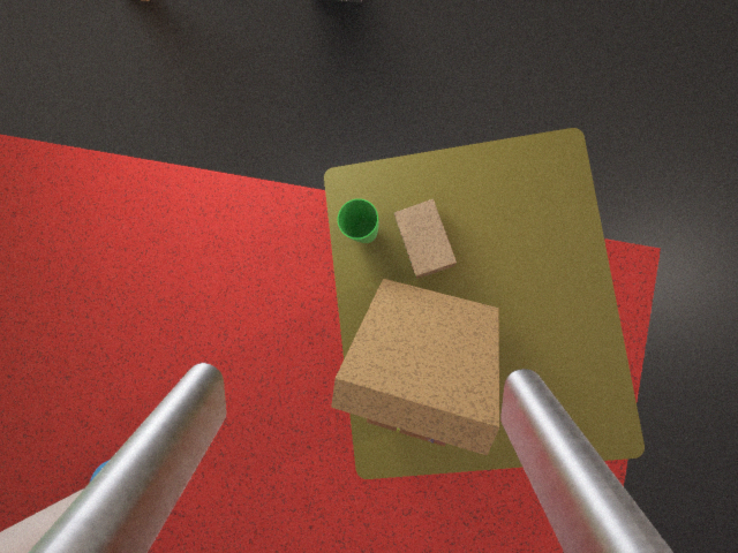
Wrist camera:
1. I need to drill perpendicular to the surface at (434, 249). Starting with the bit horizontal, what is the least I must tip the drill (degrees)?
Approx. 90 deg.
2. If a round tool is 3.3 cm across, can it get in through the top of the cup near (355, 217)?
Yes.
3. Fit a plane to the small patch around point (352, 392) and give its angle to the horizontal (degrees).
Approx. 36 deg.
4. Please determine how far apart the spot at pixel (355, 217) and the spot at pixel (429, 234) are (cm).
Approx. 10.5 cm.
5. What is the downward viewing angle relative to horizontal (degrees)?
Approx. 80 deg.
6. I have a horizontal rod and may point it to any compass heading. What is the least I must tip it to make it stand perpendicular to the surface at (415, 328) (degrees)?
Approx. 36 deg.
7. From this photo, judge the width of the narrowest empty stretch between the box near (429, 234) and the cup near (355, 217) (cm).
Approx. 2.4 cm.
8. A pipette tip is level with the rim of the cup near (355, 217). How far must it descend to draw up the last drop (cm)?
Approx. 7.5 cm.
